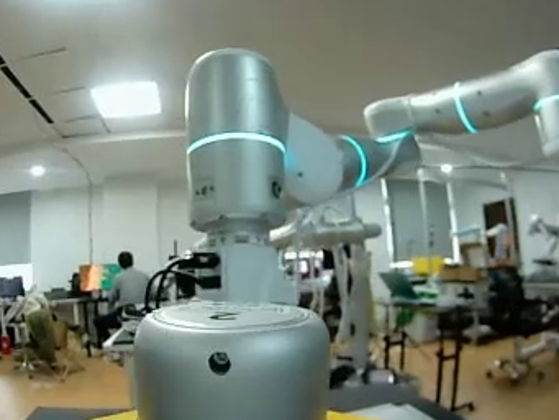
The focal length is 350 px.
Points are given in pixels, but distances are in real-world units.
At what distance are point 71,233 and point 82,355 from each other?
172.6cm

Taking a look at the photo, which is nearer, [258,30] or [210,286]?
[210,286]

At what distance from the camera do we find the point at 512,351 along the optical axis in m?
2.835

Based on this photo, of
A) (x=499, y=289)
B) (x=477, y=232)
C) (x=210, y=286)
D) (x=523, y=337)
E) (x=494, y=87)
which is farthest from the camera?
(x=477, y=232)

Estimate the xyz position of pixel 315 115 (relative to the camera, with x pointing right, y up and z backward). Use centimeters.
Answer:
(41.3, 105.9, -378.4)

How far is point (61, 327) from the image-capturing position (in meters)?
2.813

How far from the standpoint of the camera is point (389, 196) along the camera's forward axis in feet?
16.412

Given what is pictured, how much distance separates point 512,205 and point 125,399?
580.1 centimetres

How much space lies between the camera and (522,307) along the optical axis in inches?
98.03

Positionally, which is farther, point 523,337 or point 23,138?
point 23,138

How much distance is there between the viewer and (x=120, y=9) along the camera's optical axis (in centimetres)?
177.2

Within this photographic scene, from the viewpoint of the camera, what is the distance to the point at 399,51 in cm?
255.2

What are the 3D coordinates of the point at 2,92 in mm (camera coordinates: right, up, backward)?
(-2295, 1144, -2166)

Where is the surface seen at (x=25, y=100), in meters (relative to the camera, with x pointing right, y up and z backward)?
(-2.219, 1.104, -2.421)

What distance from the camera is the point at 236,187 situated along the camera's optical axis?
298 mm

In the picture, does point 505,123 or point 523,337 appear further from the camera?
point 523,337

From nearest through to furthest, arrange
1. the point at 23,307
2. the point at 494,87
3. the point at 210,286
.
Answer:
the point at 210,286, the point at 494,87, the point at 23,307

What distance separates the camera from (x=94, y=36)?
196.1 centimetres

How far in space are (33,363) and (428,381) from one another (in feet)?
13.400

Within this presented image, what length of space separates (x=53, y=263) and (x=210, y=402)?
518.0 centimetres

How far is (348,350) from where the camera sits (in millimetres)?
2078

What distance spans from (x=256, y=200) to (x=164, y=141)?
3889mm

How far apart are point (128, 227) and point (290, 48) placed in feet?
10.850
